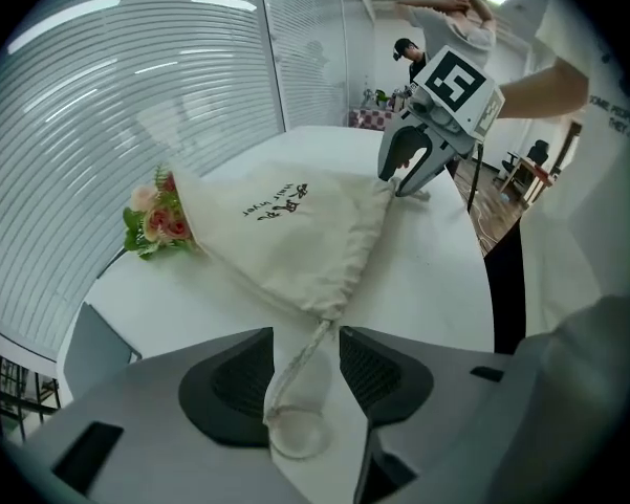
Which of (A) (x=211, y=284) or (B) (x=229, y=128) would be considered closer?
(A) (x=211, y=284)

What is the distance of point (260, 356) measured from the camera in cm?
7.4

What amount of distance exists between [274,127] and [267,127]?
42 millimetres

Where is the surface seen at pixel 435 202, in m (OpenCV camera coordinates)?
(0.205, -0.082, 0.227)

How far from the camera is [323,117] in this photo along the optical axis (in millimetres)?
875

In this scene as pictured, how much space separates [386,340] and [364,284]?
75 mm

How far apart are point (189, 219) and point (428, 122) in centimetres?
30.4

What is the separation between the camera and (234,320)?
13.0 centimetres

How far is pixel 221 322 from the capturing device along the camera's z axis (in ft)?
0.419

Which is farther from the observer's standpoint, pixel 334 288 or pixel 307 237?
pixel 307 237

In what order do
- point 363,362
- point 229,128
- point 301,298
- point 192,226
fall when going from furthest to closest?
point 229,128, point 192,226, point 301,298, point 363,362

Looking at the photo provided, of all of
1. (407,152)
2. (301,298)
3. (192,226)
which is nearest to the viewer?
(301,298)

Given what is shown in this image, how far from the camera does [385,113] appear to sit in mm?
1232

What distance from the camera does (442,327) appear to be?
0.115 meters

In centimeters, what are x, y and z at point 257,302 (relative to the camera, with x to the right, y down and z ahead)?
(-5.5, 4.8, 14.1)

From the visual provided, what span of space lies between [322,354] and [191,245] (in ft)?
0.670

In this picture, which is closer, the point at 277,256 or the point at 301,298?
the point at 301,298

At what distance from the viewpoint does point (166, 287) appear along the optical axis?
0.148m

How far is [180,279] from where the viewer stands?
0.510 ft

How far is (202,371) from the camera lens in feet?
0.134

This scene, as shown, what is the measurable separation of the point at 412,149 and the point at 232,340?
310mm

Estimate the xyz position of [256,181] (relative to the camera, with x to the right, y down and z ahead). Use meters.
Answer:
(-0.110, -0.134, 0.272)

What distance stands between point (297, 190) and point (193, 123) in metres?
0.367
